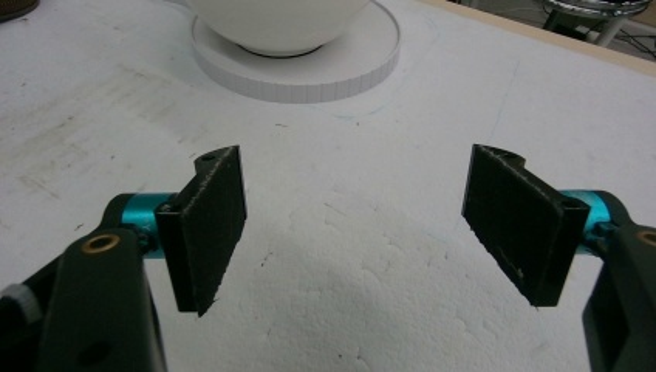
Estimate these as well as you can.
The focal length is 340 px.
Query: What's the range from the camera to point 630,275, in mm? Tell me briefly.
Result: Point 630,275 appears at a camera distance of 61 mm.
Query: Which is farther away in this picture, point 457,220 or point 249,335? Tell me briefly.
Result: Depth comparison of point 457,220 and point 249,335: the farther is point 457,220.
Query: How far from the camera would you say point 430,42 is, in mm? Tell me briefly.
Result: The distance from the camera to point 430,42 is 286 mm.
